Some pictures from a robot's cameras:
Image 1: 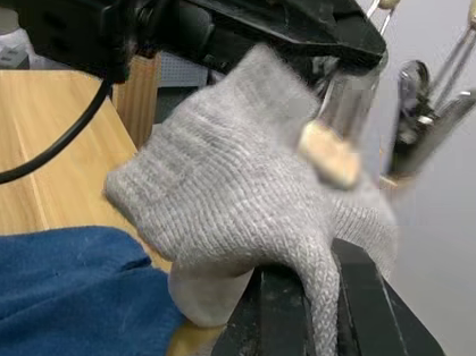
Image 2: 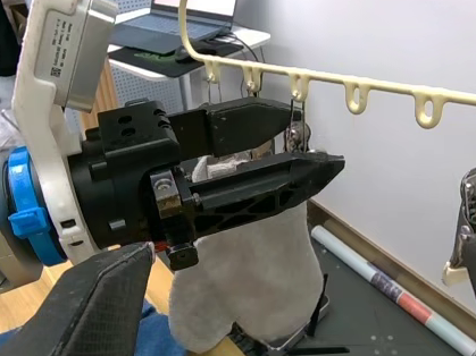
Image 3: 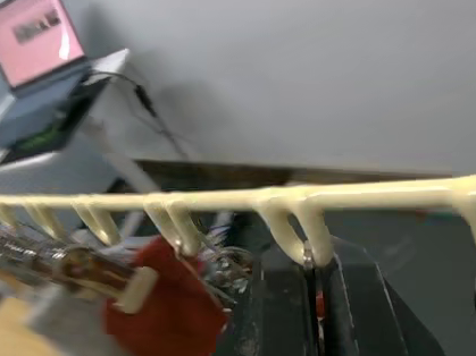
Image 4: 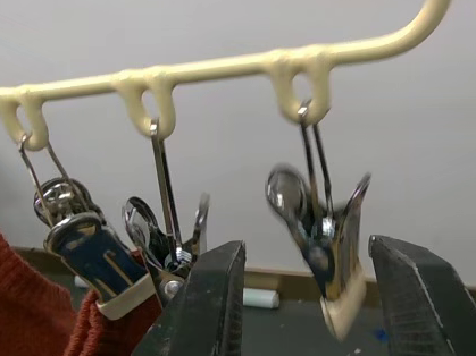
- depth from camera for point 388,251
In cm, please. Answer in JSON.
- {"answer_cm": 9.2}
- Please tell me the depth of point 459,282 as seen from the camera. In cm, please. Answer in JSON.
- {"answer_cm": 7.3}
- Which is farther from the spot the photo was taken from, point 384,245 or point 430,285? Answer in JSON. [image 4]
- {"answer": "point 384,245"}
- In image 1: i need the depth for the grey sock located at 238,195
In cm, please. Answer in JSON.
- {"answer_cm": 8.4}
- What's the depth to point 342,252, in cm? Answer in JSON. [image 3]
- {"answer_cm": 8.3}
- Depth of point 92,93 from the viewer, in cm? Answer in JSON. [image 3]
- {"answer_cm": 102.7}
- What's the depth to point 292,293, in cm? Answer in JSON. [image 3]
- {"answer_cm": 7.2}
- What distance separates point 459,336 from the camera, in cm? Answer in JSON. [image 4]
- {"answer_cm": 6.2}
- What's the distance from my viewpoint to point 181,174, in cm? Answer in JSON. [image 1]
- {"answer_cm": 9.5}
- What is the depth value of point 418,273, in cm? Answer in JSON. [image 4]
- {"answer_cm": 7.6}
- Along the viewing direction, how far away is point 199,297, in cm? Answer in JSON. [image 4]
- {"answer_cm": 7.4}
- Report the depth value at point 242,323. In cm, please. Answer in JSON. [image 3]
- {"answer_cm": 6.8}
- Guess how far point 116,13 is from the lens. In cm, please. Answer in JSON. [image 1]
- {"answer_cm": 12.8}
